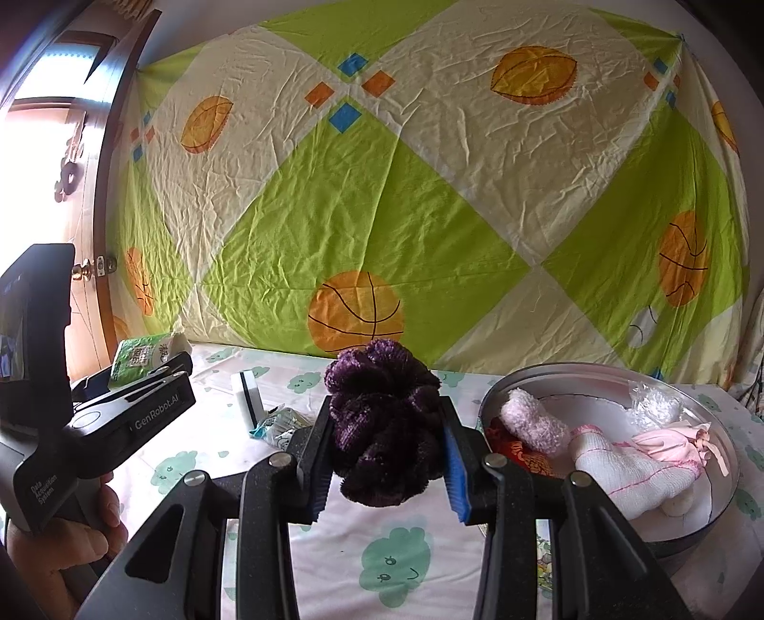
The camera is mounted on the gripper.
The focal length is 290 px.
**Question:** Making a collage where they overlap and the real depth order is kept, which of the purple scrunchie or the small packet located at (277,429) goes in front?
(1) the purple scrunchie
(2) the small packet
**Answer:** (1) the purple scrunchie

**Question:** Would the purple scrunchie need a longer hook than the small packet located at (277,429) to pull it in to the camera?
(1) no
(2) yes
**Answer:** (1) no

